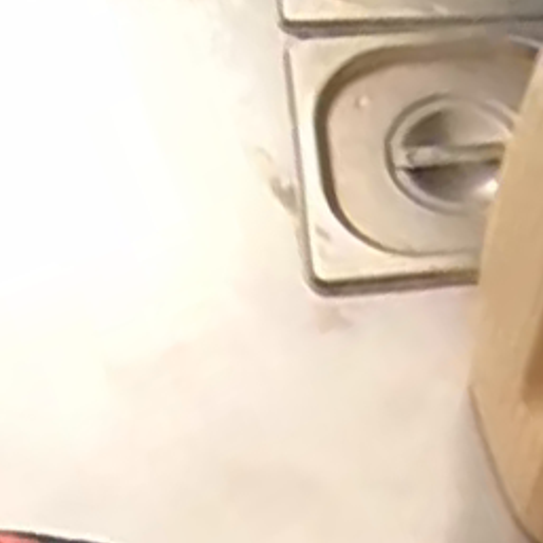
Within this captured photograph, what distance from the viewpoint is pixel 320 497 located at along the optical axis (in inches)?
21.61

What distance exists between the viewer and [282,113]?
648 mm

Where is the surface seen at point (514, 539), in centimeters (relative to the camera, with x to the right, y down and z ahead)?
(10.6, 11.8, 52.7)

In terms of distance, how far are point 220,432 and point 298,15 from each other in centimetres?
24.8

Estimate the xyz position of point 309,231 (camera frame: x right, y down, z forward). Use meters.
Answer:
(0.019, -0.020, 0.609)

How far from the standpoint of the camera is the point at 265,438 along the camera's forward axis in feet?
1.848

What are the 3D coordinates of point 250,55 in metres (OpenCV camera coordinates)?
(-0.011, -0.118, 0.669)

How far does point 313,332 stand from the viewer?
58.7 cm

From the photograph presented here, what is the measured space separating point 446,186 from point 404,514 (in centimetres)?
18.3

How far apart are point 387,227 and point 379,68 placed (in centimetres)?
10.6

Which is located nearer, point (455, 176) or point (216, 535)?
point (216, 535)

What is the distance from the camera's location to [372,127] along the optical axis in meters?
0.649

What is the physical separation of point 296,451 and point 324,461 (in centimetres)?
1.4

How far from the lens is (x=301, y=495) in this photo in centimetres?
55.1

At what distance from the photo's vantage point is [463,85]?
0.668 metres

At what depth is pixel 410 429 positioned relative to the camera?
0.553 meters

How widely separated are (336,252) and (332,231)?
12 millimetres

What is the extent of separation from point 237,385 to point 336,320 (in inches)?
2.27

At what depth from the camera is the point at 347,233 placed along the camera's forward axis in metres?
0.608

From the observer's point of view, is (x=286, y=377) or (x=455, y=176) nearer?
(x=286, y=377)

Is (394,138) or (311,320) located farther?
(394,138)
